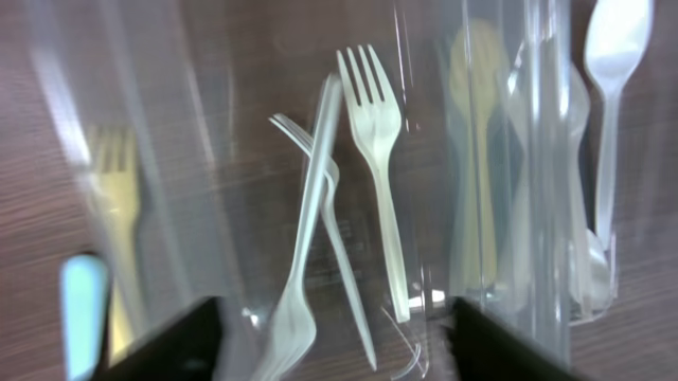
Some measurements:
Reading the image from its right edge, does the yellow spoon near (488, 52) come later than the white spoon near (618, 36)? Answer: yes
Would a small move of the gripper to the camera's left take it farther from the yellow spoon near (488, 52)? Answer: yes
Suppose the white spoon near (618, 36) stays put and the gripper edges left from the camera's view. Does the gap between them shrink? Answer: no
